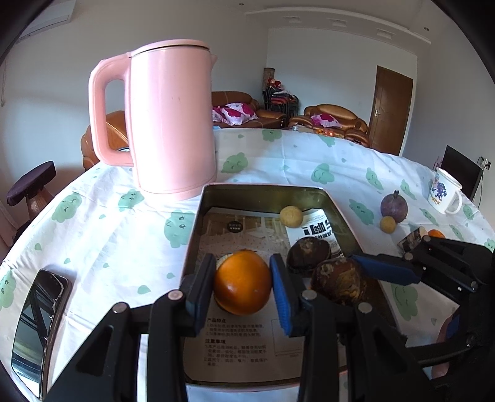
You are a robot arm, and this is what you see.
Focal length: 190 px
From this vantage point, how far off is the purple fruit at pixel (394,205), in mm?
226mm.
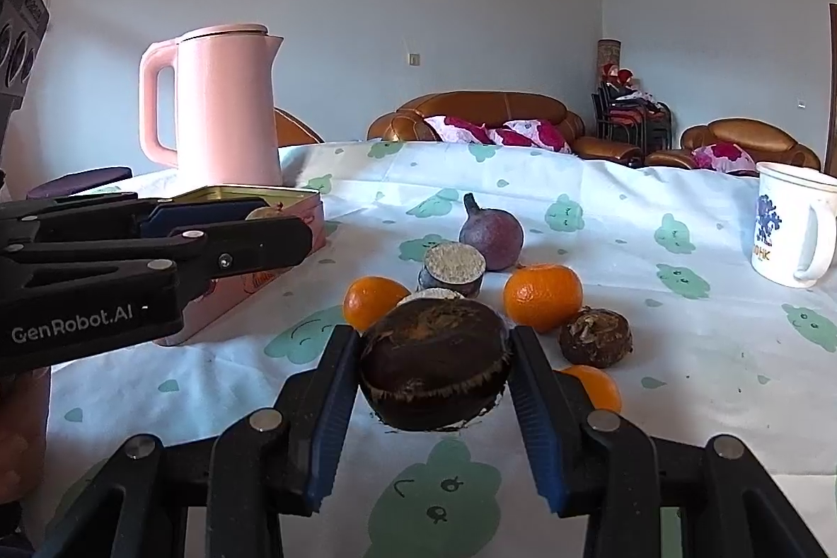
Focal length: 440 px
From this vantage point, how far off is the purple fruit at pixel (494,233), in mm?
320mm.
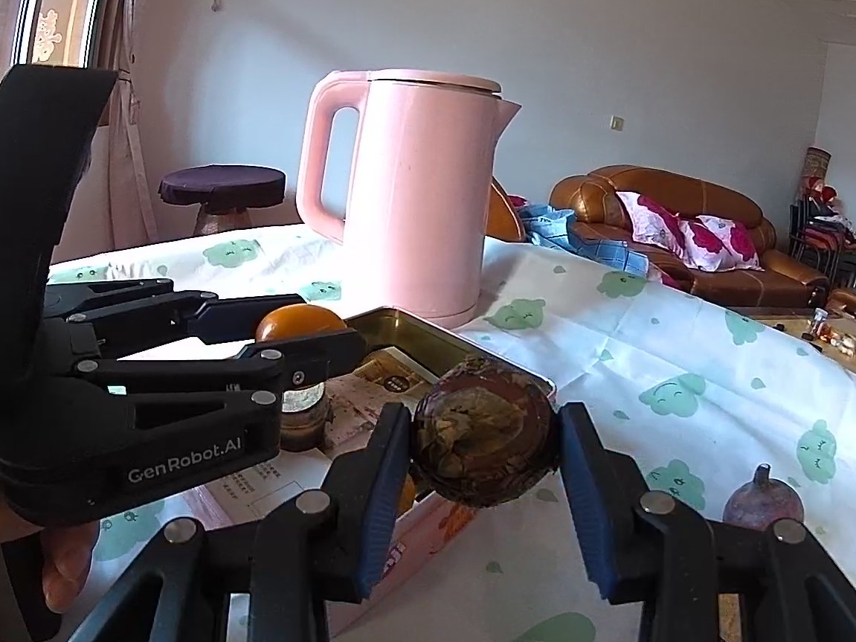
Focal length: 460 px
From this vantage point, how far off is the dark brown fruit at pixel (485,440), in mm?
104mm.
